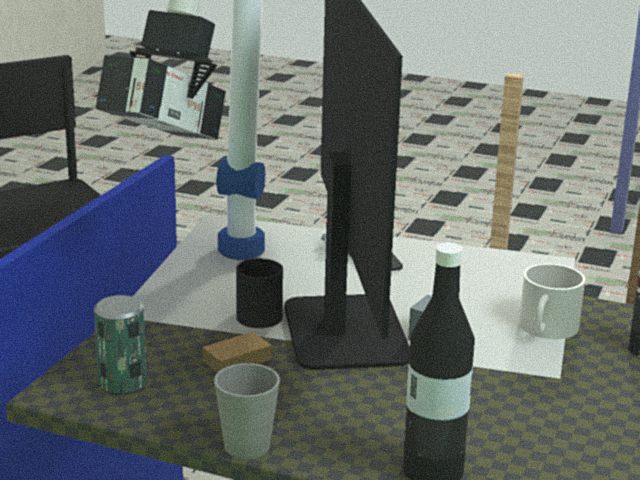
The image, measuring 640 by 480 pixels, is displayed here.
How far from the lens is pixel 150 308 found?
1.859 m

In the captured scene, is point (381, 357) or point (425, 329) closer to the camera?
point (425, 329)

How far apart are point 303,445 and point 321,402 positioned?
10.7 cm

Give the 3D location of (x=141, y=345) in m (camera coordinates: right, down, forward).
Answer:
(-0.241, 0.143, 1.610)

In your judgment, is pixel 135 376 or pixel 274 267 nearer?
pixel 135 376

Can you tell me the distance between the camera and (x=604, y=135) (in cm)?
565.6

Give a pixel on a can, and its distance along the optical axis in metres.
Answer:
(120,344), 1.587 metres

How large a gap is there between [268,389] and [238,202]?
1.842 ft

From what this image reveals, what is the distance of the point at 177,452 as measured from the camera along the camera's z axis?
1.514 m

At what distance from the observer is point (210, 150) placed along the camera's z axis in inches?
209.88

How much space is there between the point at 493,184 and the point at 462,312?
3.700m

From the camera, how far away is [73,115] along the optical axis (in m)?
3.601

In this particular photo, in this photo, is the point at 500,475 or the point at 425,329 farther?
the point at 500,475

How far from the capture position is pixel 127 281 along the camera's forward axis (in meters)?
2.059

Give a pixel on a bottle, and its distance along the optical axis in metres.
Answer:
[439,378], 1.383 metres

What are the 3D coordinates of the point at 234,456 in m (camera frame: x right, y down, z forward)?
(-0.107, 0.271, 1.493)

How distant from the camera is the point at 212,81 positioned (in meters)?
6.332

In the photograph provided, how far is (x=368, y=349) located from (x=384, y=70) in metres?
0.488

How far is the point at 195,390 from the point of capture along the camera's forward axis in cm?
163.7
